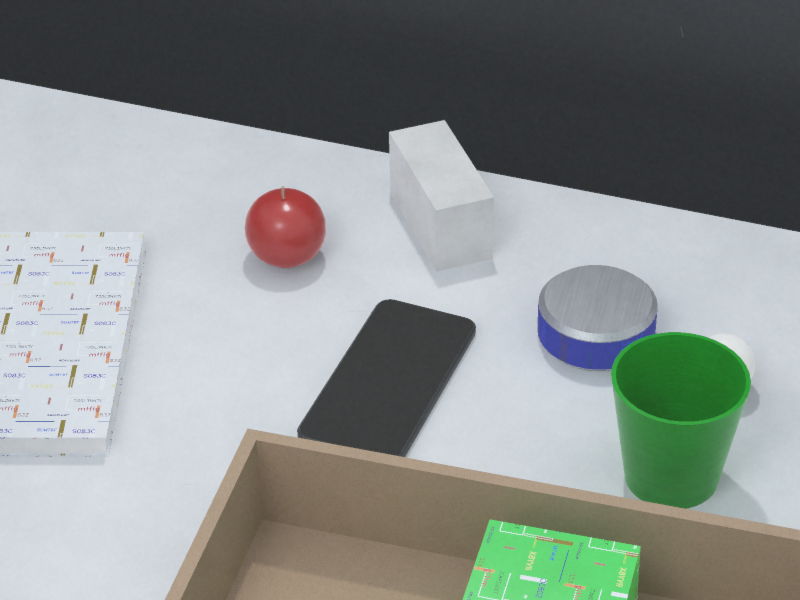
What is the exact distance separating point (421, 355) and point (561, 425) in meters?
0.116

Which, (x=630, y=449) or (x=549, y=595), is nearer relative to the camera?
(x=549, y=595)

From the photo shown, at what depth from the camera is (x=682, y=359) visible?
4.603 feet

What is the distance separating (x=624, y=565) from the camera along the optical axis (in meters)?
1.258

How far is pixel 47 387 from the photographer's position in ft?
4.819

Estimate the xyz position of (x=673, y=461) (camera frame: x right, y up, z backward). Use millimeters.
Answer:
(176, -104, -1356)

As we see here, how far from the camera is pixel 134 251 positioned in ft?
5.199

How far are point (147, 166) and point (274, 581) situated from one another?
1.542 feet

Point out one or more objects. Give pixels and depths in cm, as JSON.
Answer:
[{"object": "phone", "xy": [389, 379], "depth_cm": 148.5}, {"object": "can", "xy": [594, 315], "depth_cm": 149.4}]

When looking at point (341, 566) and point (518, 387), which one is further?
point (518, 387)

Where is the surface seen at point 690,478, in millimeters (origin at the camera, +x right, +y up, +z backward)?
(188, -116, -1370)

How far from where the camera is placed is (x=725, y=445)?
136.3 cm

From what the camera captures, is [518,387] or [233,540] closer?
[233,540]

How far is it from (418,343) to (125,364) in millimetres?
210

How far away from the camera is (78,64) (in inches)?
76.70

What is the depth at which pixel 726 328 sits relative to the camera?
60.44 inches

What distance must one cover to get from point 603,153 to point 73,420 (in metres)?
0.582

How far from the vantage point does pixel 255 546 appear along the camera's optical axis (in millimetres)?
1370
